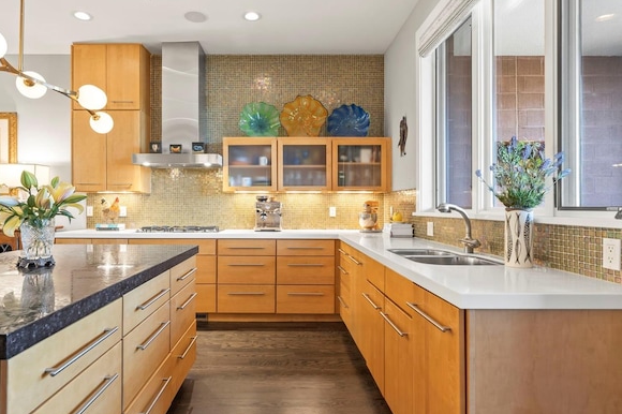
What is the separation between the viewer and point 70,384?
104 cm

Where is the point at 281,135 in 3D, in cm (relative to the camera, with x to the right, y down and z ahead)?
(-32, -77, 432)

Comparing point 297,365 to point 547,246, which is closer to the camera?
point 547,246

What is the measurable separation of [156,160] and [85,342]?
3041mm

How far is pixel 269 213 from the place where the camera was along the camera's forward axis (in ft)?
13.4

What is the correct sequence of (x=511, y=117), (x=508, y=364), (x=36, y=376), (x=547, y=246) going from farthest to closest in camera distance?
(x=511, y=117) → (x=547, y=246) → (x=508, y=364) → (x=36, y=376)

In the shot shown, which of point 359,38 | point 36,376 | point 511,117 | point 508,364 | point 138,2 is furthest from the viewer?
point 359,38

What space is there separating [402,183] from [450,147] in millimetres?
751

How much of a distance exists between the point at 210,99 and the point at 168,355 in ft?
10.0

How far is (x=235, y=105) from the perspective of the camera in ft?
14.3

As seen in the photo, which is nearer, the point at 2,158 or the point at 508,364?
the point at 508,364

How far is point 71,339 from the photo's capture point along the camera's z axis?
1.04 metres

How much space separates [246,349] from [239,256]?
2.95ft

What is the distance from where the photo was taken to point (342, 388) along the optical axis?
8.03ft

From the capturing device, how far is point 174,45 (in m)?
4.06

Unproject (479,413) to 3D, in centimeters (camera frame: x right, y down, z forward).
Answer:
(49, 59, 113)

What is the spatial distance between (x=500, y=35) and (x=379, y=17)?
4.79 ft

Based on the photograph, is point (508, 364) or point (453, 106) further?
point (453, 106)

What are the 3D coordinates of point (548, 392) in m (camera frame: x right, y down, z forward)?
(0.68, 0.53, 1.12)

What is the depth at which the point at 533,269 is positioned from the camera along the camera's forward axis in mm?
1572

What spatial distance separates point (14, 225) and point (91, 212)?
3.09 metres

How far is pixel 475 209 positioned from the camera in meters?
2.36

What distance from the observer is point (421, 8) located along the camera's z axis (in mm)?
3099
